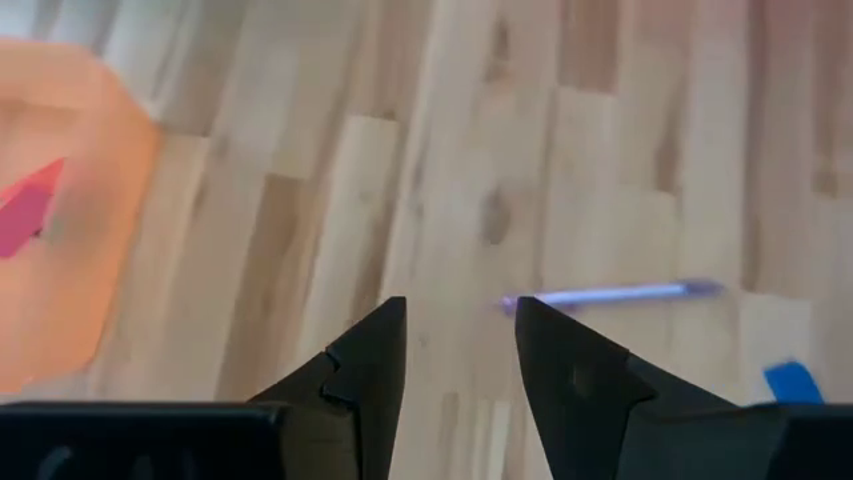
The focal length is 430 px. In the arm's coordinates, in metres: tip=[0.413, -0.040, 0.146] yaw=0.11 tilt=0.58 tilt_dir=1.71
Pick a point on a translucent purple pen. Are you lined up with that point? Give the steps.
Translucent purple pen: at (685, 288)
Spot straight below the gripper: (452, 334)
Error right in the picture: about 0.144 m
Error up in the picture: about 0.027 m
Picture right, in the arm's axes = (cos(yaw), sin(yaw)) = (cos(0.11), sin(0.11)) = (0.994, 0.110)
Picture up, in the arm's axes = (-sin(yaw), cos(yaw)) = (-0.110, 0.994)
Move = error right * picture right + error up * picture up = 0.144 * (0.994, 0.110) + 0.027 * (-0.110, 0.994) = (0.140, 0.043) m
Target = tip + move = (0.413, -0.040) + (0.140, 0.043) = (0.553, 0.003) m
Length of the move = sqrt(0.140^2 + 0.043^2) = 0.146 m
Lined up (within 0.02 m)? 0.146 >= 0.02, so no
